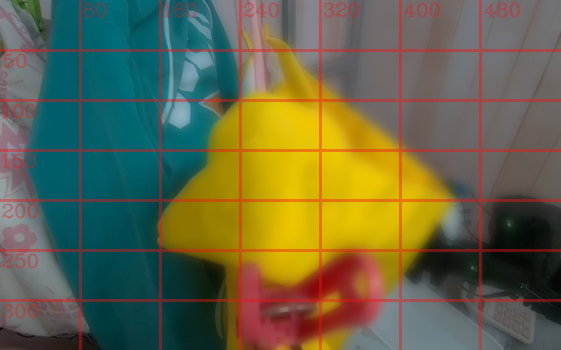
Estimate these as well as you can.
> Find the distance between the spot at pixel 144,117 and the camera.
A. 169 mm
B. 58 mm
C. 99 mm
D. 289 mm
A. 169 mm
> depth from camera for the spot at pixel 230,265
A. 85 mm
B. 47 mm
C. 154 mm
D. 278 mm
A. 85 mm
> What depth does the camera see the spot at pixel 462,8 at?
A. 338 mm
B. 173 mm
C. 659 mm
C. 659 mm
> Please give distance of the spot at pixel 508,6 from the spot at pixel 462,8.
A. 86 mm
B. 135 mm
A. 86 mm
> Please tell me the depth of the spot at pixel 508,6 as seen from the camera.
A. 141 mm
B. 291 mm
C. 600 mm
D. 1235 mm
C. 600 mm
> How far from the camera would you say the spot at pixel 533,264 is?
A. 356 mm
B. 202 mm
A. 356 mm
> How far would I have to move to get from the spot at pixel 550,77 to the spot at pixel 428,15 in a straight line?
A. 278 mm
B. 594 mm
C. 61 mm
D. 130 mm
A. 278 mm
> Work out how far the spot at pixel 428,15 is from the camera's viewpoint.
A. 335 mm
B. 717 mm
B. 717 mm
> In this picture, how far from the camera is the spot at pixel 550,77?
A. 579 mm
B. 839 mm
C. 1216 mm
A. 579 mm
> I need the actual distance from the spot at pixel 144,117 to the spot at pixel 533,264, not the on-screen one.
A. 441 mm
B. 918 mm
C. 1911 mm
A. 441 mm
